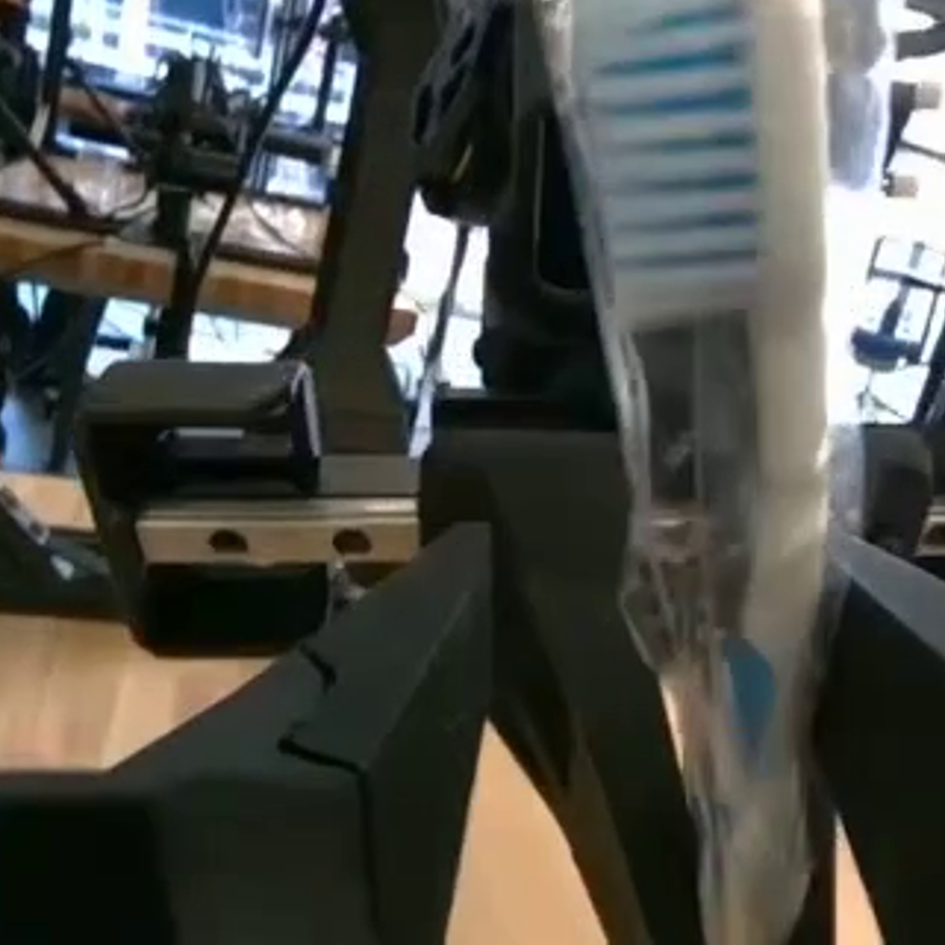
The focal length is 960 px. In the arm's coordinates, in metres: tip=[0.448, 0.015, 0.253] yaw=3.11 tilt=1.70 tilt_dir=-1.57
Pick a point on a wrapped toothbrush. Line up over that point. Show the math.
Wrapped toothbrush: at (731, 269)
Spot straight below the gripper: (609, 749)
Gap right in the picture ~ -0.004 m
Gap up in the picture ~ -0.015 m (as if seen from straight overhead; perspective puts the point's pixel above the landing spot)
Picture right, in the arm's axes = (cos(yaw), sin(yaw)) = (cos(3.11), sin(3.11)) = (-1.000, 0.032)
Picture up, in the arm's axes = (-sin(yaw), cos(yaw)) = (-0.032, -1.000)
Move = gap right * picture right + gap up * picture up = -0.004 * (-1.000, 0.032) + (-0.015) * (-0.032, -1.000) = (0.004, 0.015) m
Goal = tip + move = (0.448, 0.015) + (0.004, 0.015) = (0.452, 0.030) m
Distance to move = sqrt(0.004**2 + 0.015**2) = 0.016 m
Lined up already (within 0.02 m)? 0.016 < 0.02, so yes
